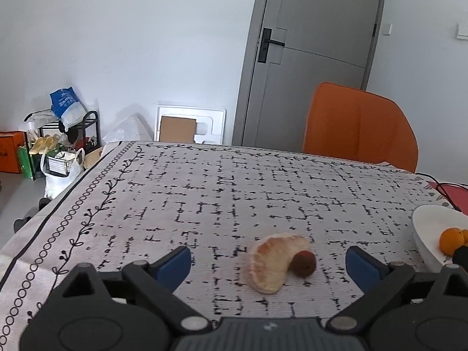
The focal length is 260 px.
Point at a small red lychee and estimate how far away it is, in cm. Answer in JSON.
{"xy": [302, 263], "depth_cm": 23.4}
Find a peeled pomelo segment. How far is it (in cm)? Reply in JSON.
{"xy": [275, 266], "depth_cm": 22.9}
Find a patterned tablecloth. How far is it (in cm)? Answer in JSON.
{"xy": [238, 192], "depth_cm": 35.4}
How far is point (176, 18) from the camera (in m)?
1.270
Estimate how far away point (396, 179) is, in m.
0.501
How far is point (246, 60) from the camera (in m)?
1.475
